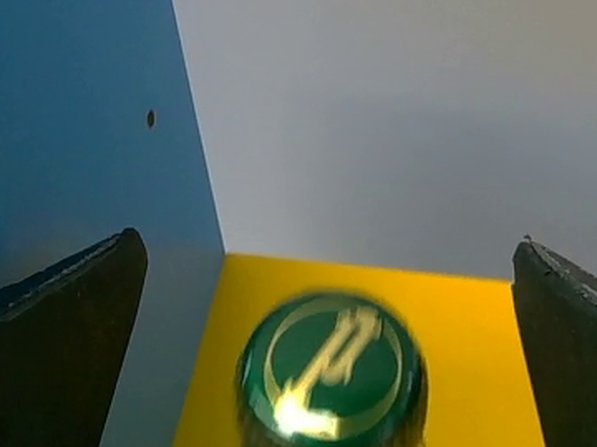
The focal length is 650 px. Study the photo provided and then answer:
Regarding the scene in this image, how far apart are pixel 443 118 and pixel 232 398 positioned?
0.20m

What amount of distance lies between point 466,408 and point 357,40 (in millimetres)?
193

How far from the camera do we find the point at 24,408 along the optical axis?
102mm

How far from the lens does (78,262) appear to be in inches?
4.97

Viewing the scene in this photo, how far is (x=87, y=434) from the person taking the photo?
12.6 cm

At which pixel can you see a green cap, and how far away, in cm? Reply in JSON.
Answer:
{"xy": [330, 374], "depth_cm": 9.0}

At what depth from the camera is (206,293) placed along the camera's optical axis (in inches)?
11.86

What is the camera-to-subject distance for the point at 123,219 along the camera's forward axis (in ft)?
0.64

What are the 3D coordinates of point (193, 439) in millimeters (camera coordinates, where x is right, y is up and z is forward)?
(-42, -88, 275)

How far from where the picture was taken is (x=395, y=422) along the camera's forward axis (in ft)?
0.29

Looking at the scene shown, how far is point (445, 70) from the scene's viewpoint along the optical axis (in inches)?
13.45

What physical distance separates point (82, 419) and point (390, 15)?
0.854 feet

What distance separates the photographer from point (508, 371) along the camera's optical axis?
285mm

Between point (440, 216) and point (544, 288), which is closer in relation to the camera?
point (544, 288)

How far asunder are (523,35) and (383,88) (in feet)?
0.28

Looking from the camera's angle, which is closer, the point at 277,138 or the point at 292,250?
the point at 277,138

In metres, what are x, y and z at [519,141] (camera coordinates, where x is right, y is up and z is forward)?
(0.130, 0.048, 0.368)

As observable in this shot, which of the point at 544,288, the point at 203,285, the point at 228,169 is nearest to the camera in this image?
the point at 544,288
